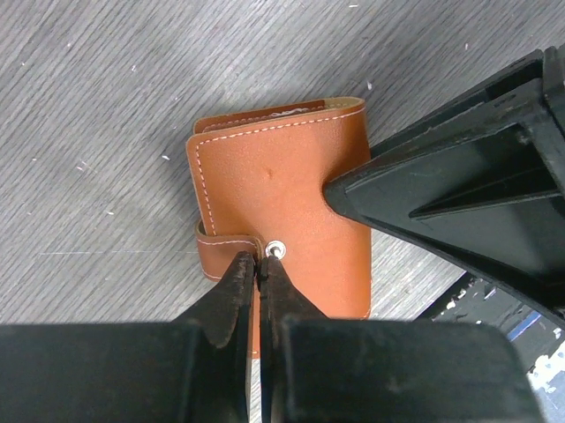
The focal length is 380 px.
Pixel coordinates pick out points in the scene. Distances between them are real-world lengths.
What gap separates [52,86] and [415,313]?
0.718 feet

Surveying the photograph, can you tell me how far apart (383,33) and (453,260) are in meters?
0.10

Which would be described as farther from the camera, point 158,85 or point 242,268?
point 158,85

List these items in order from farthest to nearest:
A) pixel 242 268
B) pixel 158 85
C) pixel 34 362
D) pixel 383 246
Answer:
pixel 383 246
pixel 158 85
pixel 242 268
pixel 34 362

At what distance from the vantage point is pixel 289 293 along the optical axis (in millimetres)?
98

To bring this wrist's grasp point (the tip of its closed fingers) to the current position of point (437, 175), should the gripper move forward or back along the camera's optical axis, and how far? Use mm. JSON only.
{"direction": "back", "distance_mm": 26}

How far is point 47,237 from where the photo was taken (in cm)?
15.7

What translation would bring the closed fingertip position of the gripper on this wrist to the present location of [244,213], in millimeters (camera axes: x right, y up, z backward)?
(-4, 18, -2)

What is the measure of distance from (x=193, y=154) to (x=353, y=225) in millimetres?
73

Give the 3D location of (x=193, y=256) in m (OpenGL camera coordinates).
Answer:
(-0.042, -0.022, -0.179)

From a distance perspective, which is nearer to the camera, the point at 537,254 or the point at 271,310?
the point at 271,310

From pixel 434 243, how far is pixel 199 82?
108 millimetres

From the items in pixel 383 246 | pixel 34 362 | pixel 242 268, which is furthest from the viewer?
pixel 383 246

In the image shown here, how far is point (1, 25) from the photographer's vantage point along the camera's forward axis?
12.7 cm

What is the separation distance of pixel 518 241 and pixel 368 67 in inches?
3.69

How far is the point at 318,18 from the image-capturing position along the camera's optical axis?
15.6 centimetres

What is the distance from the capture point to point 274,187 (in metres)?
0.15

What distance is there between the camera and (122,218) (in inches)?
6.42

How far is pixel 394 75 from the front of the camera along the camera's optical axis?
17.3 centimetres

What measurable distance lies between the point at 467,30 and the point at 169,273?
0.578 feet

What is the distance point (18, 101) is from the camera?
0.447 feet

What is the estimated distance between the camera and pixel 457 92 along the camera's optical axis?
0.607 ft

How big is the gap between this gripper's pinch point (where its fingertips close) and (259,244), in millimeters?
6

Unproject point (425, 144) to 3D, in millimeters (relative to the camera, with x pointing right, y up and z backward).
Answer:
(42, 20, -116)

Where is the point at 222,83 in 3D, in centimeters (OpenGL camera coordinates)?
(-2.5, 5.2, -15.4)

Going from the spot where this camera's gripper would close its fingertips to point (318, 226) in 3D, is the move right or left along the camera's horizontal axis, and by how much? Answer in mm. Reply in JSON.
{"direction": "right", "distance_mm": 25}
